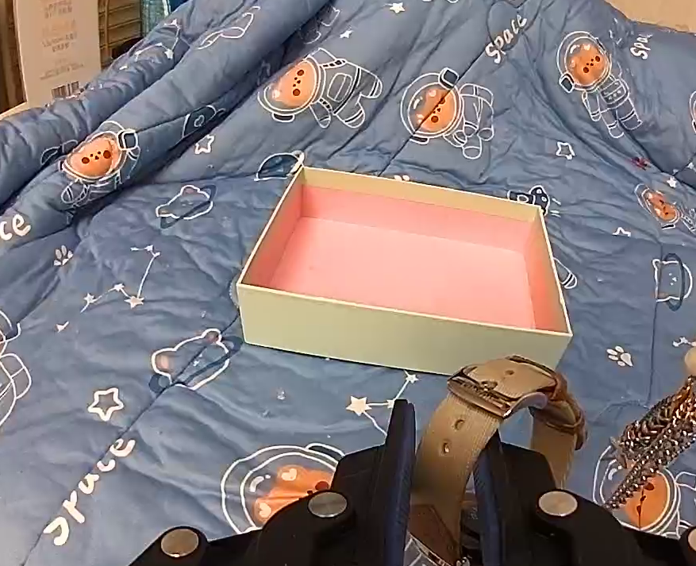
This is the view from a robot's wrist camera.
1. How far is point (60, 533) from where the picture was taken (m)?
Approximately 0.189 metres.
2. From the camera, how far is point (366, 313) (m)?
It's about 0.273 metres away.
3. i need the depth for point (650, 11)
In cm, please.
The camera is 101.5 centimetres from point (650, 11).
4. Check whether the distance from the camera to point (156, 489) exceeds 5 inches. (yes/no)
yes
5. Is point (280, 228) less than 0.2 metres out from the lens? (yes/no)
no
